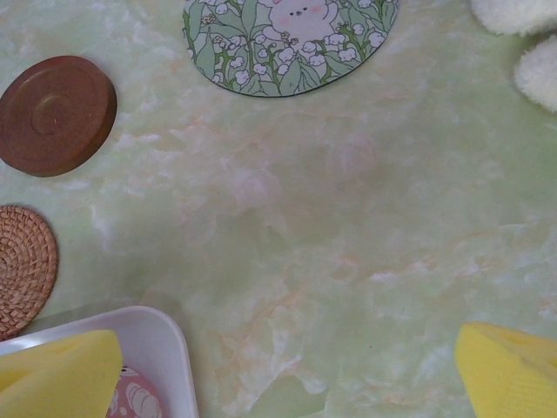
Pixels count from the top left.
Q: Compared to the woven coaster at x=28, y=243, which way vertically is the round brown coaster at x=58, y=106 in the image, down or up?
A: up
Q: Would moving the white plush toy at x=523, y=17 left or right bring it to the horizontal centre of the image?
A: left
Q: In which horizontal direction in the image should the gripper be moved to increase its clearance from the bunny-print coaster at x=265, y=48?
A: right
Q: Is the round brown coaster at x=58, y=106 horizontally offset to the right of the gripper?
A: no
